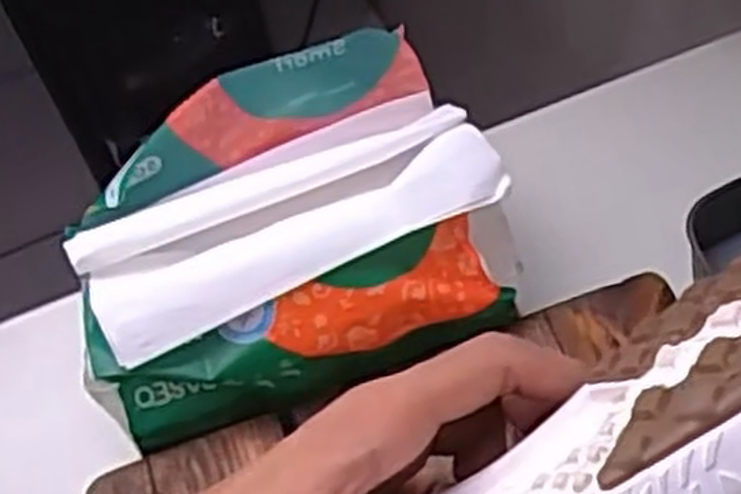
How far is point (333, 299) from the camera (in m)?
0.432
